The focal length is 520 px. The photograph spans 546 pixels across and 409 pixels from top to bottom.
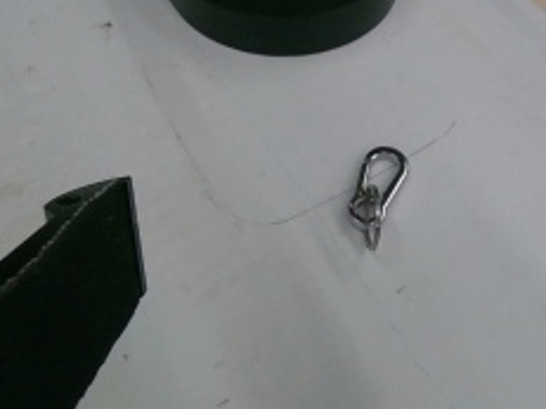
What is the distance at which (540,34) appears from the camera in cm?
29.9

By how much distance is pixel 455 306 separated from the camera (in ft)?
0.733

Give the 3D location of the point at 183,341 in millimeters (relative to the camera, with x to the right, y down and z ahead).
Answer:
(-36, 57, 223)

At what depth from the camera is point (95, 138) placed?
272mm

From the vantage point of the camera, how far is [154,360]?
0.220 m

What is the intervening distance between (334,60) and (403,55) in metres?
0.041

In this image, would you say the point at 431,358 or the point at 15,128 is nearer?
the point at 431,358

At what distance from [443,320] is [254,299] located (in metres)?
0.083

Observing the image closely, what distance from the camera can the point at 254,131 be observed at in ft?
0.890

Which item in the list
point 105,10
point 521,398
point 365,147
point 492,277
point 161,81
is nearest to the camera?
point 521,398

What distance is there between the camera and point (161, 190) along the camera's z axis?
257 millimetres

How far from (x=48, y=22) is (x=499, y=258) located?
28.5 centimetres

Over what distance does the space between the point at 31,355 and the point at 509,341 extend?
0.202m

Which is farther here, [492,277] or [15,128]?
[15,128]

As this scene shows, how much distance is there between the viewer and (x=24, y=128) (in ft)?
0.909

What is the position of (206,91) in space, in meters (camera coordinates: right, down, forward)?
(-0.036, -0.063, 0.285)

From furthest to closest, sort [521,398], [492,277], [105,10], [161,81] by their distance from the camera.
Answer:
[105,10]
[161,81]
[492,277]
[521,398]

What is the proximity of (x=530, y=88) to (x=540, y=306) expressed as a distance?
13.0cm

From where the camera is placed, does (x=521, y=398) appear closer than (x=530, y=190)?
Yes

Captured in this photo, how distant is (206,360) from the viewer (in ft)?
0.718

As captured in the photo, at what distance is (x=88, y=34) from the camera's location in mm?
308

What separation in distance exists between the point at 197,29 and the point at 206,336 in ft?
0.587

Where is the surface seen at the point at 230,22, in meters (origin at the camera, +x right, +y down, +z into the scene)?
(-0.023, -0.100, 0.280)
